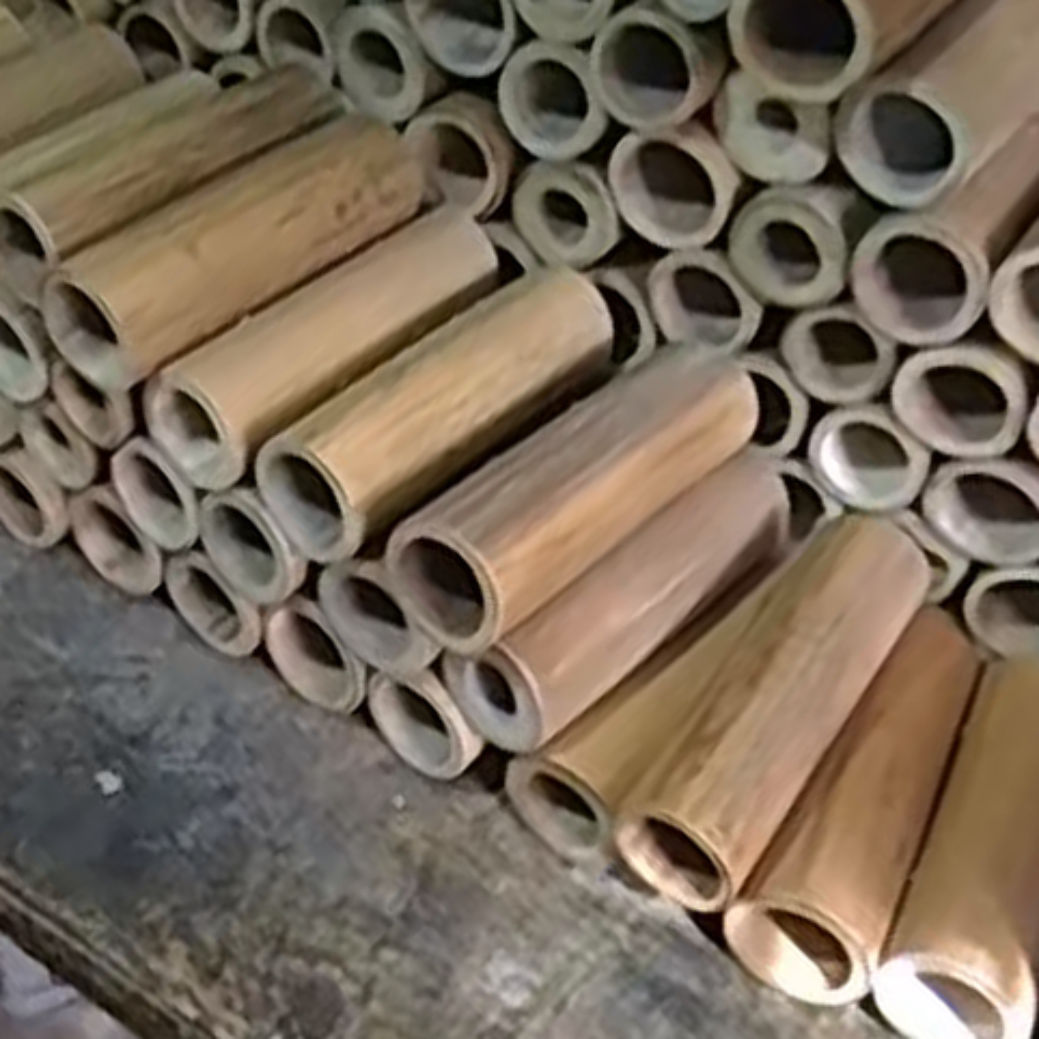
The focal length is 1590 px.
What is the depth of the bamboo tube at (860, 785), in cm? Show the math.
Edges: (975, 645), (758, 981)
Real size ≈ 16.1 cm
Size in the image = √((975 - 758)² + (981 - 645)²) = 400 px
Distance from the camera = focal length × real size / size in the image = 1590 × 16.1 / 400 = 64.0 cm
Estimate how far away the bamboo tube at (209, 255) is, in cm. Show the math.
Edges: (57, 352), (408, 140)
Real size ≈ 17.8 cm
Size in the image = √((408 - 57)² + (352 - 140)²) = 410 px
Distance from the camera = focal length × real size / size in the image = 1590 × 17.8 / 410 = 69.0 cm
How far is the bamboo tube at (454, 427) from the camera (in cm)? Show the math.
Edges: (274, 520), (601, 295)
Real size ≈ 17.0 cm
Size in the image = √((601 - 274)² + (520 - 295)²) = 397 px
Distance from the camera = focal length × real size / size in the image = 1590 × 17.0 / 397 = 68.1 cm
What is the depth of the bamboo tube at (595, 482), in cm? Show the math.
Edges: (406, 609), (746, 368)
Real size ≈ 16.6 cm
Size in the image = √((746 - 406)² + (609 - 368)²) = 417 px
Distance from the camera = focal length × real size / size in the image = 1590 × 16.6 / 417 = 63.3 cm
